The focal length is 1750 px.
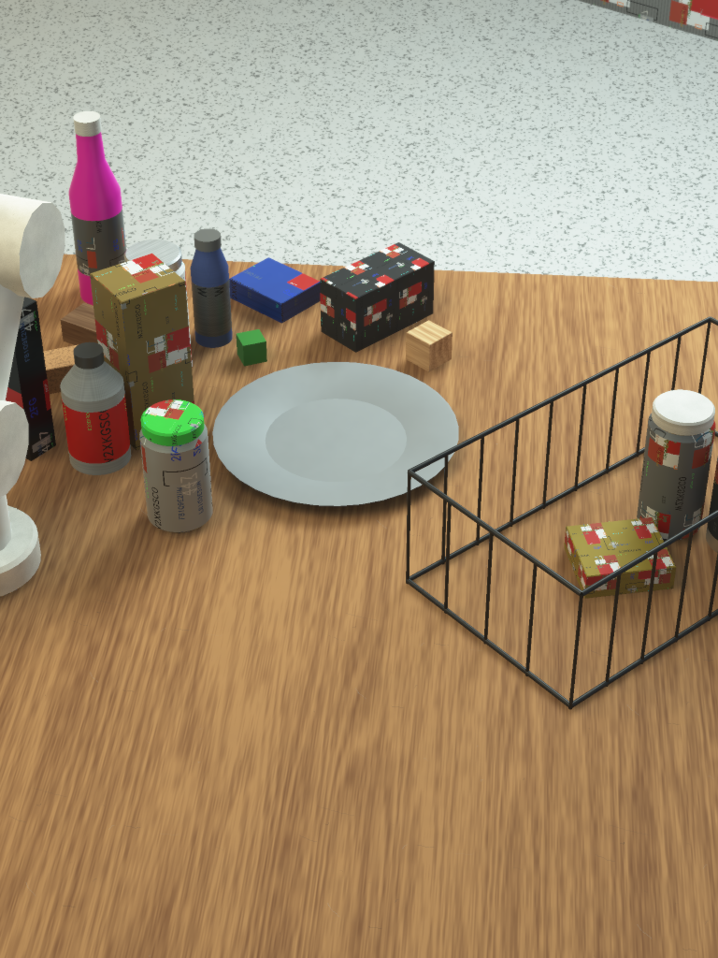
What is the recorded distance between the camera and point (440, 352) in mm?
1968

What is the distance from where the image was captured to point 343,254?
3.52 m

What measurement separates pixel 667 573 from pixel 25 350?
67.5 cm

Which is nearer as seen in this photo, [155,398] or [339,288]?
[155,398]

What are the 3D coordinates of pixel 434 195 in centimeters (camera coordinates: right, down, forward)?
(16.0, -60.3, 372.1)

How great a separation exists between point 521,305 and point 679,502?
0.47 metres

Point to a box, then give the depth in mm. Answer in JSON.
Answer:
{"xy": [615, 550], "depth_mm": 1674}

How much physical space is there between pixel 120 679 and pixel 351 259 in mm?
2041

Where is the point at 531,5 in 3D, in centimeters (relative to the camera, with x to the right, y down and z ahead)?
(44.9, -123.3, 454.6)

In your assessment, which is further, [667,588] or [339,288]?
[339,288]

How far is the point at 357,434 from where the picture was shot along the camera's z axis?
1.87 m

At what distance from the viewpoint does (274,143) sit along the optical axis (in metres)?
3.92

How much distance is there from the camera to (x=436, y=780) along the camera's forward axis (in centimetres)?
147.7

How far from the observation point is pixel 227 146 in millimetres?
3909

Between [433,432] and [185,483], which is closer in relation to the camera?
[185,483]

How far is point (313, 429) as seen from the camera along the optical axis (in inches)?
73.81

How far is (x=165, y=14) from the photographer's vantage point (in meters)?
4.51

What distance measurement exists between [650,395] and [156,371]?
1.791 ft
